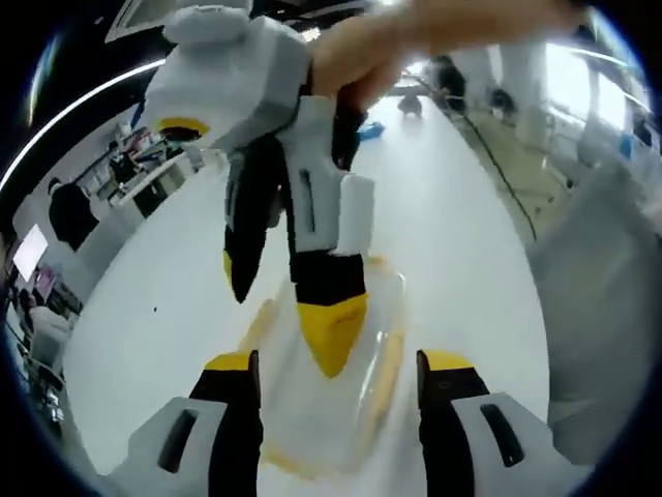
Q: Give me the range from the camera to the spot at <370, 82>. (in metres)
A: 0.100 metres or so.
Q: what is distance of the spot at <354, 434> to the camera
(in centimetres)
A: Its depth is about 14.3 centimetres.
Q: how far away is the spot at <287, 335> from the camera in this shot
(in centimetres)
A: Around 23.0 centimetres.
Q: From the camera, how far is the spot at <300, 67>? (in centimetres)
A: The spot at <300, 67> sits about 6.4 centimetres away.
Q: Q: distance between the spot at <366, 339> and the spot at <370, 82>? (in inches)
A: 8.7 inches
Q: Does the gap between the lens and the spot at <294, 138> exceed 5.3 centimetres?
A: Yes
